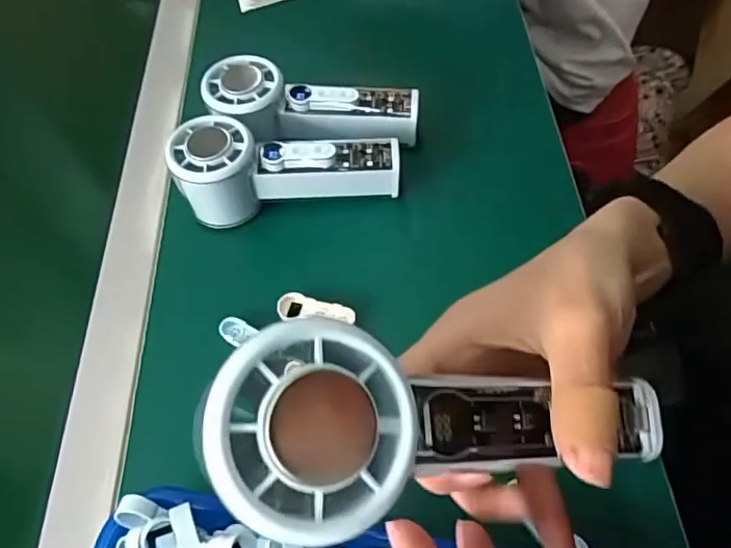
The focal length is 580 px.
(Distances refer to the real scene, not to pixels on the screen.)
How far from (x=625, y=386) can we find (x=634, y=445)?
21 mm

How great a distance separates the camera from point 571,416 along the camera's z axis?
0.173 m

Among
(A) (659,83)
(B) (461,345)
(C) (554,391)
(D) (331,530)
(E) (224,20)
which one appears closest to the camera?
(D) (331,530)

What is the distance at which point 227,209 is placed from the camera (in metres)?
0.404

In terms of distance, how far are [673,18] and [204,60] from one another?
117.8cm

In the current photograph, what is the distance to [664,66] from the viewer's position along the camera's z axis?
131.6 cm

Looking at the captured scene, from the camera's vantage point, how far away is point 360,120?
1.374 ft

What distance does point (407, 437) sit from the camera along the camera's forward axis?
159 millimetres

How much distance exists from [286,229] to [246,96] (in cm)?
9.7

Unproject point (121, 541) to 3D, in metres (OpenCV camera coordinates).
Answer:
(-0.120, 0.131, 0.284)

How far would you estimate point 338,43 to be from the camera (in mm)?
565

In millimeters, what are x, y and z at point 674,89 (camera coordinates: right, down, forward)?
(685, -409, 1298)

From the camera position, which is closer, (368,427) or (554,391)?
(368,427)

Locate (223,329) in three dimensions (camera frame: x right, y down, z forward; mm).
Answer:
(-91, 35, 370)

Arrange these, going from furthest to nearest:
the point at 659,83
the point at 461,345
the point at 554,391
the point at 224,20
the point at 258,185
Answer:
the point at 659,83 > the point at 224,20 > the point at 258,185 > the point at 461,345 > the point at 554,391

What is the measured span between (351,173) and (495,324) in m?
0.209

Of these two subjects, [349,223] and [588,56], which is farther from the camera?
[588,56]

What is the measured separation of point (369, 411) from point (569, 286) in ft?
0.298

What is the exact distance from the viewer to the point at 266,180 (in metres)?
0.393

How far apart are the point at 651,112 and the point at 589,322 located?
4.290 feet

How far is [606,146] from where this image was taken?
871 millimetres

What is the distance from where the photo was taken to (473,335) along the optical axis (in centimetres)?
21.1
